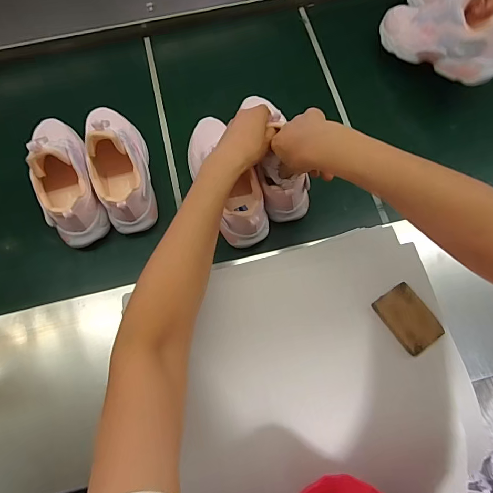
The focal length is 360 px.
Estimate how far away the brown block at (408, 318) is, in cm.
42.4
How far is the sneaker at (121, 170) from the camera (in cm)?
54.8
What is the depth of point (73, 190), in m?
0.503
